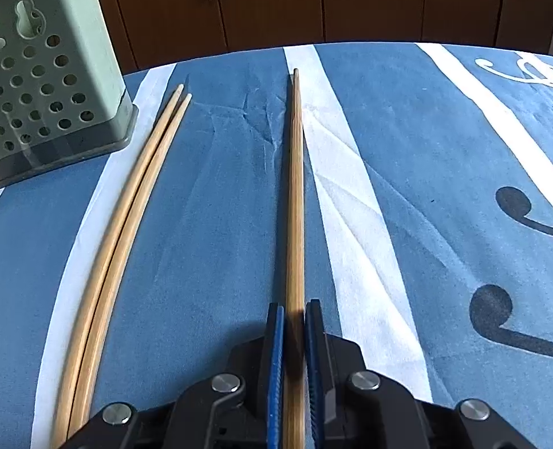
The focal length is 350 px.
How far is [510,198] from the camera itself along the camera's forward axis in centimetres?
15.7

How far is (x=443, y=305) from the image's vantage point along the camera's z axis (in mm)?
124

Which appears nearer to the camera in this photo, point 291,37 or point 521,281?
point 521,281

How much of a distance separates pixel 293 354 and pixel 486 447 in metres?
0.072

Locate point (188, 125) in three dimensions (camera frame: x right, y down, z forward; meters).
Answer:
(-0.059, -0.066, 0.225)

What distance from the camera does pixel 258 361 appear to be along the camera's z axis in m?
0.086

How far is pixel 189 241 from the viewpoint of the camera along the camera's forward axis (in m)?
0.160

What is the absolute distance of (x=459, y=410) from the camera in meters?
0.058

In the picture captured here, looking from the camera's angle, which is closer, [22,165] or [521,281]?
[521,281]

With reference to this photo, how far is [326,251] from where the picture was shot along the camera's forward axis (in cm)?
14.8

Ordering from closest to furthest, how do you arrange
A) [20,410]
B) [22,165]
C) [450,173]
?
1. [20,410]
2. [450,173]
3. [22,165]

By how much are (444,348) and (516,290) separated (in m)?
0.044

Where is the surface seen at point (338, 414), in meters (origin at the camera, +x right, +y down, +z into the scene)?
(0.013, 0.040, 0.066)

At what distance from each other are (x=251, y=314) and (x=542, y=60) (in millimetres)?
408

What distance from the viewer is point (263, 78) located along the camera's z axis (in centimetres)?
25.8

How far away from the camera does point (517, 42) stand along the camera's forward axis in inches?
46.69

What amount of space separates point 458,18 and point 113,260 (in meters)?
1.550

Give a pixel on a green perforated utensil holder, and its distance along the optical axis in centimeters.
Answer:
(26, 82), 16.5 centimeters
